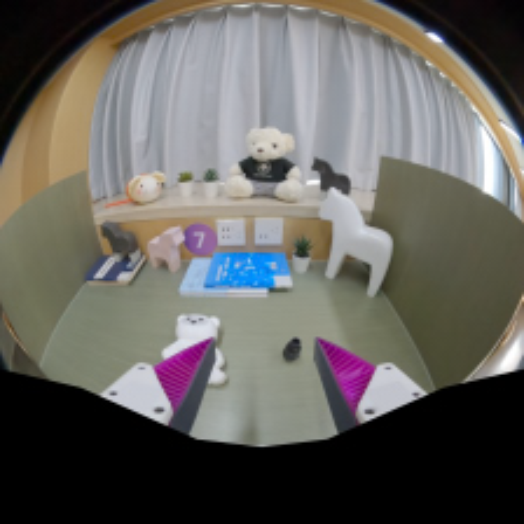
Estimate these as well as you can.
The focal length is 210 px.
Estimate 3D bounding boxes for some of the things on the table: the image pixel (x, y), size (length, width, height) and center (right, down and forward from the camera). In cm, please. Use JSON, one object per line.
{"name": "small black object", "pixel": [291, 352], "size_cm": [2.6, 2.0, 6.0], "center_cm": [5.5, 17.5, 35.8]}

